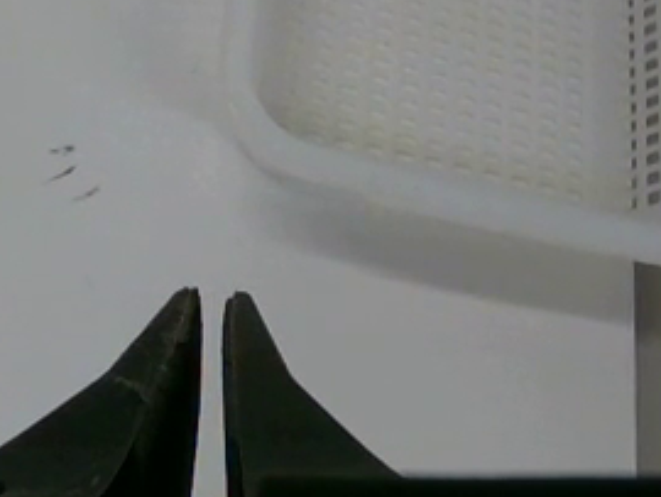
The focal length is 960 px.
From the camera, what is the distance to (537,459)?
470 mm

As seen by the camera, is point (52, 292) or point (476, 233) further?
point (476, 233)

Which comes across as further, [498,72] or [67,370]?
[498,72]

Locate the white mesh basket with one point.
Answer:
(522, 177)

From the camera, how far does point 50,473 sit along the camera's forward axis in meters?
0.08

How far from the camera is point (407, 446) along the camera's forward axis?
44.9 cm

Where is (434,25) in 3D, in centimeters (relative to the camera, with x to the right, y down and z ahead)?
(5.3, -11.6, 50.8)

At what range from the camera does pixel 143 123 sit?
439 mm

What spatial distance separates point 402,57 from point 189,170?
0.13 m

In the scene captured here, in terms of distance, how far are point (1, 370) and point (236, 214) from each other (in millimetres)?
124

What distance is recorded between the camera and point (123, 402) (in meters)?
0.10

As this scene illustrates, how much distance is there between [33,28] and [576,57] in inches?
11.35

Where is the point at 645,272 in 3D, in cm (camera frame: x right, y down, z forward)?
(17.0, 1.3, 54.8)

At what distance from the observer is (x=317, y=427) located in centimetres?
9.5

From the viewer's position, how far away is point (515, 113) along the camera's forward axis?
0.51m

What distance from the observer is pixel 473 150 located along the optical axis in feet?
1.63

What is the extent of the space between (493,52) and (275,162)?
0.21m
